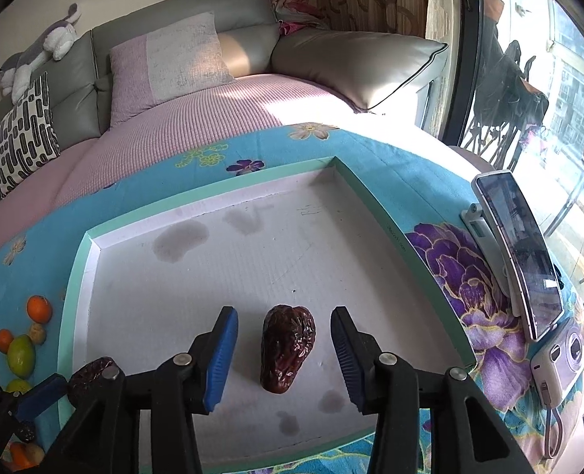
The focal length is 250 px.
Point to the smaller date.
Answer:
(288, 348)

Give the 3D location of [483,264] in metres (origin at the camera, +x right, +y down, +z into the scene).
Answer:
(0.180, 0.023, 0.179)

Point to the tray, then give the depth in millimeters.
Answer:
(404, 251), 176 millimeters

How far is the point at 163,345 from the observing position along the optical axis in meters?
0.154

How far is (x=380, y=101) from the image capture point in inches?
17.18

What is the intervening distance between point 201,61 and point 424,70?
1.964 feet

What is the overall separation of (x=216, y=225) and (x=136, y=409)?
191mm

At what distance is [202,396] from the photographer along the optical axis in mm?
59

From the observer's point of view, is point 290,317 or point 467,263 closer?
point 290,317

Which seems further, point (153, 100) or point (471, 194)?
point (153, 100)

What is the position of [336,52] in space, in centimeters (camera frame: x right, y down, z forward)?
(11.8, -47.4, 49.4)

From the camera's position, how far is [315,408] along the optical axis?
0.413 feet

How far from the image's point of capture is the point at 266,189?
0.250 meters

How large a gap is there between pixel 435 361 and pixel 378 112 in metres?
0.473

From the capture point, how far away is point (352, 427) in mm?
116

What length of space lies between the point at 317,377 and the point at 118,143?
0.588 m

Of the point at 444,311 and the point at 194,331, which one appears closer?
the point at 444,311

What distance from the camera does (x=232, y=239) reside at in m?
0.219

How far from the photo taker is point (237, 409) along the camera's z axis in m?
0.126
